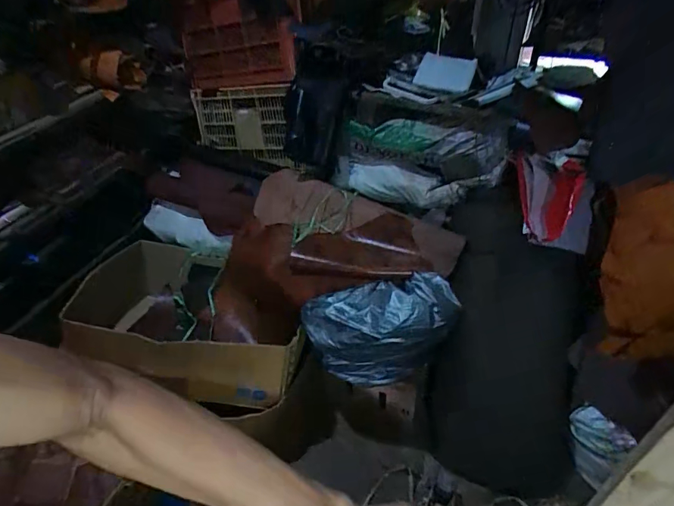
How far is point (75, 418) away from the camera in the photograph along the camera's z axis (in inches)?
11.56

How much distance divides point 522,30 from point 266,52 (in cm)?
88.0

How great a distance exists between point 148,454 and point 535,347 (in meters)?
1.111

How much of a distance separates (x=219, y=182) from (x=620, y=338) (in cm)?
118.9

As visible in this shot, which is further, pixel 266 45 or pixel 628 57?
pixel 266 45

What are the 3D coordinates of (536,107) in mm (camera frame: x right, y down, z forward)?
(518, -379, 1103)

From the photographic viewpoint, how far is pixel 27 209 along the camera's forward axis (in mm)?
1280

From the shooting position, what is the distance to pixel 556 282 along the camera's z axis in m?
1.104

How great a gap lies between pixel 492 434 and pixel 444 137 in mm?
892

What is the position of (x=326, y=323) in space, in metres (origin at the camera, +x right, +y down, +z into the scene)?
(-0.029, 0.183, 1.112)

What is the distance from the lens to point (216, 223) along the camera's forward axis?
1435mm

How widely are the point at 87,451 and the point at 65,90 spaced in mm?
1149

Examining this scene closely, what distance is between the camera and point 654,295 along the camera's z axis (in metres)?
0.877

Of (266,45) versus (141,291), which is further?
(141,291)

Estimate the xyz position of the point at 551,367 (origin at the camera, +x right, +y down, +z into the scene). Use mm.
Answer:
(599, 318, 1186)

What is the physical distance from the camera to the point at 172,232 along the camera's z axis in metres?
1.533

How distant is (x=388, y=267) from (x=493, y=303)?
31.1cm

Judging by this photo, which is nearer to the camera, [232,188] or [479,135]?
[479,135]

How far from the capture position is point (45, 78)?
1.093 meters

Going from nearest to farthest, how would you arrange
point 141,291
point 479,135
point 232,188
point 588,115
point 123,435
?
point 123,435, point 588,115, point 479,135, point 232,188, point 141,291

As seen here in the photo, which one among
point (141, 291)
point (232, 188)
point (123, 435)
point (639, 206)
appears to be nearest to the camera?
point (123, 435)

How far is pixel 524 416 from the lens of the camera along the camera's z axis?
1.247 m

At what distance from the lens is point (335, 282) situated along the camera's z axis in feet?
3.870
